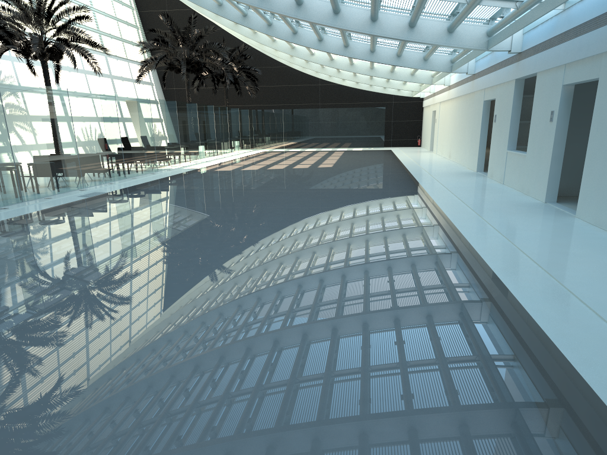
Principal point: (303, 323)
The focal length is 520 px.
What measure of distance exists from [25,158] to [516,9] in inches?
444

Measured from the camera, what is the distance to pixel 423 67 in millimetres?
18534

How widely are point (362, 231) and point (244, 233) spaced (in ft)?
6.40

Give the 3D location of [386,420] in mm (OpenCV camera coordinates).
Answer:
(495, 583, 3096)

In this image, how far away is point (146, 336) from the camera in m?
4.41

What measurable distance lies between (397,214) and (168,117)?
1466 cm

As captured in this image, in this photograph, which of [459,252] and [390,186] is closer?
[459,252]

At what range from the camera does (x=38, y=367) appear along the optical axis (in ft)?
12.7

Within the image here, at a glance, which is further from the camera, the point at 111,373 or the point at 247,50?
the point at 247,50

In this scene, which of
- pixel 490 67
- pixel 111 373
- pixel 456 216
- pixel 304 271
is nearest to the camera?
pixel 111 373

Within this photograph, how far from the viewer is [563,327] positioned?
14.5ft

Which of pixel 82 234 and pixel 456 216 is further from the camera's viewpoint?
pixel 456 216

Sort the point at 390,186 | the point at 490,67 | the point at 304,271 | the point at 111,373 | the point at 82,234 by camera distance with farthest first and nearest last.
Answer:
the point at 490,67, the point at 390,186, the point at 82,234, the point at 304,271, the point at 111,373

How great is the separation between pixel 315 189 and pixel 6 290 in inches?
386

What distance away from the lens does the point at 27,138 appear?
489 inches

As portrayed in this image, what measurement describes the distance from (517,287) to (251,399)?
11.6 ft

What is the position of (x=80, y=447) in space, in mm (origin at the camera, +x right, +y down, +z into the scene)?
(-1245, 694, 2891)

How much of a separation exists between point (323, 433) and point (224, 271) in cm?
378

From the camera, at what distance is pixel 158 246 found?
305 inches

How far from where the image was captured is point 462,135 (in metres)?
20.9

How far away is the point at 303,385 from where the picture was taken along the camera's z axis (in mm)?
3536

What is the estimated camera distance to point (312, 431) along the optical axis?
3001mm

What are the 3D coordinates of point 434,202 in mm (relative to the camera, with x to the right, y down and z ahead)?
(2930, -2708, 11532)
